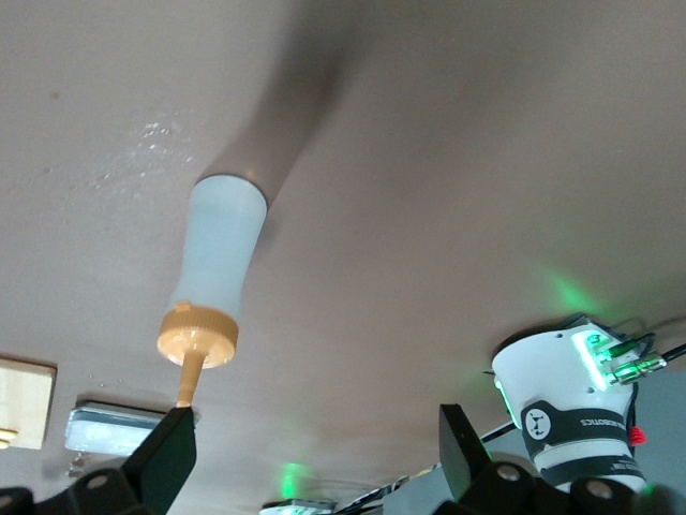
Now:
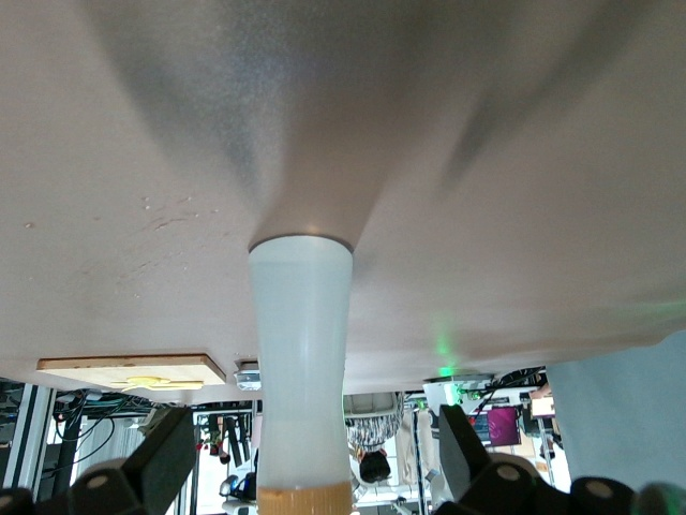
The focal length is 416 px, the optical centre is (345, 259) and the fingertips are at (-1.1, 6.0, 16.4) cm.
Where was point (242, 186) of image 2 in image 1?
[224, 113]
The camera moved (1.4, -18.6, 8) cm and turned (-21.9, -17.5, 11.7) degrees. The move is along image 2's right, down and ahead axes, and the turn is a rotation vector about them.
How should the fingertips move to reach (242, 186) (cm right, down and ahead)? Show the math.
Match in image 1: (224, 113)
Lens distortion: small
Without the rotation = (224, 113) rotated by (21.9, 17.5, -11.7) degrees = (293, -66)
Shift in y = -66 − 186 = -252 px
Pixels from centre = -66 − 259 = -325 px
Depth = (focal length × move down − pixels from centre × move ahead) / shift = (416 × (-18.6) − (-325) × 8) / (-252) = (-7737.6 − (-2600)) / (-252) = -5137.6 / (-252) = 20.4 cm
Right of the camera = (x − centre x) × depth / focal length = (242 − 345) × 20.4 / 416 = -5.1 cm
Down from the camera = (y − centre y) × depth / focal length = (186 − 259) × 20.4 / 416 = -3.6 cm
Offset = (right, down, depth) − fingertips = (-5.1, -3.6, 20.4) − (-1.1, 6.0, 16.4) = (-4.0, -9.6, 4.0) cm
If I closed now, would that point be between the fingertips? no
